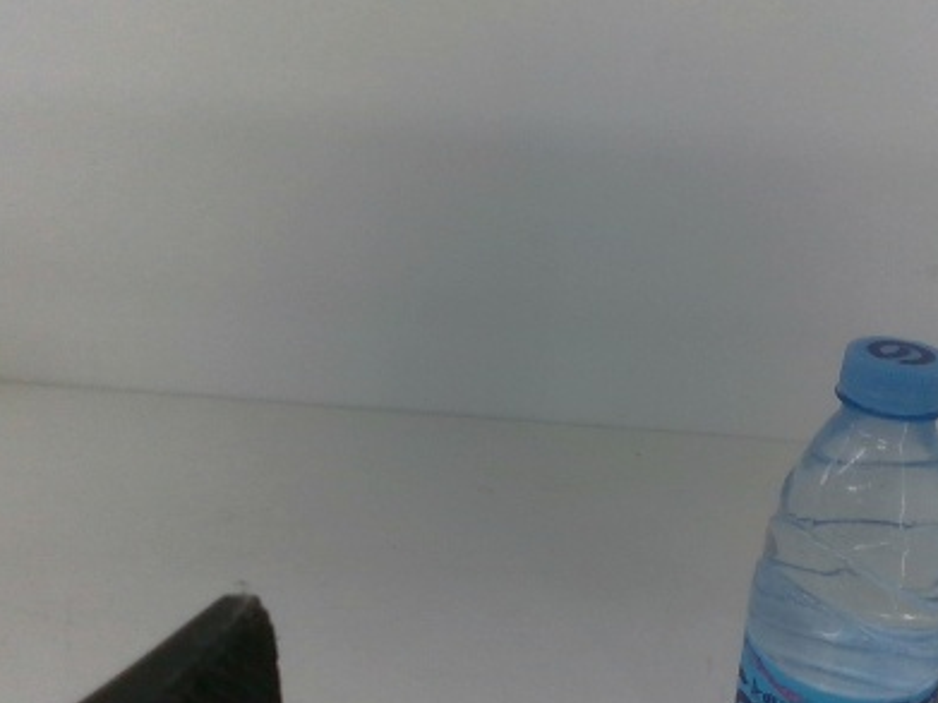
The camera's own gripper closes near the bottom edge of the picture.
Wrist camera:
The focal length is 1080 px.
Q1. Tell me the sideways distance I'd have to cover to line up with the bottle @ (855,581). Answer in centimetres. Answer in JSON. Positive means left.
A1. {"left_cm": -8.4}

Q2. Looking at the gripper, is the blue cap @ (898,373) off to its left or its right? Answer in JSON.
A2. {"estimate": "right"}

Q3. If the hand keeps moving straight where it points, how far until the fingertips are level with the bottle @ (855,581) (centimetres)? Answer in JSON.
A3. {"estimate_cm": 18.8}

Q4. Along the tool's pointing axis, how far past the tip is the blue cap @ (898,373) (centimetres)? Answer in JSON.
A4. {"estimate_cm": 19.4}

